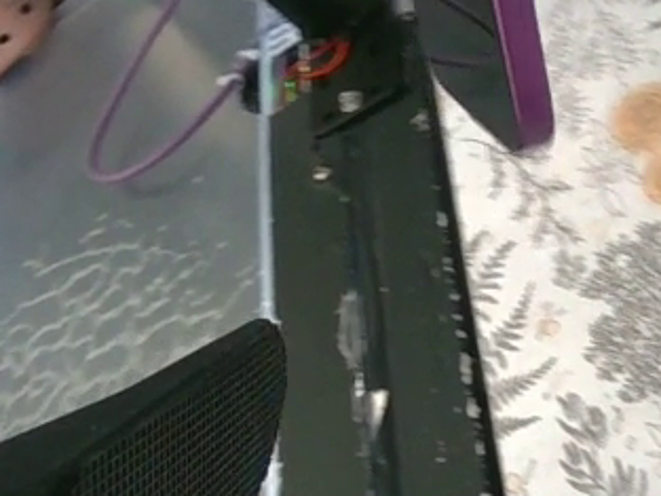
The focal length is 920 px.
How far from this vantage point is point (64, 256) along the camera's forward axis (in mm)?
744

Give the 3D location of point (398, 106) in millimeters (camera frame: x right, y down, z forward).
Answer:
(42, -86, 562)

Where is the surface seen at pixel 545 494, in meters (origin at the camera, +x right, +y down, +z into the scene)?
(0.092, 0.106, 0.383)

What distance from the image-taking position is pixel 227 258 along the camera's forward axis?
606 millimetres

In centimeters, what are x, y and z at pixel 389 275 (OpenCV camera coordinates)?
(3.3, 1.5, 50.5)

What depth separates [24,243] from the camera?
794 mm

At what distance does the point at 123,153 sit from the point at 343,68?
0.228 metres

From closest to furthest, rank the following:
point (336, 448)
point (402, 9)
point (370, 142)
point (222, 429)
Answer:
point (222, 429) → point (336, 448) → point (370, 142) → point (402, 9)

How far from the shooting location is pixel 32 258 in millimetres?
777

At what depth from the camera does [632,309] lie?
15.47 inches

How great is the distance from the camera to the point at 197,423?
12.0cm

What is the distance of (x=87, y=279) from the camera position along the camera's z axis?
705 millimetres

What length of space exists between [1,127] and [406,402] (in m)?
0.610

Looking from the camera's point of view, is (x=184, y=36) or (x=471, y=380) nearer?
(x=471, y=380)

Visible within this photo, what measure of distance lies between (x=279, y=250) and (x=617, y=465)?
26.9 centimetres

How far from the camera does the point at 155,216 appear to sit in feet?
2.250

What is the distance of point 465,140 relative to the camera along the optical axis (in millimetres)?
514

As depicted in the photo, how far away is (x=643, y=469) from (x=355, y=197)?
253 millimetres

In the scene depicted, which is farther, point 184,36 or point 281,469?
point 184,36

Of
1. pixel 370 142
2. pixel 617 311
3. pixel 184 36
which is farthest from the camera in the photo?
pixel 184 36

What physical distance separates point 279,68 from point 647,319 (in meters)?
0.367

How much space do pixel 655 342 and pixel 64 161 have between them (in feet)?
1.893
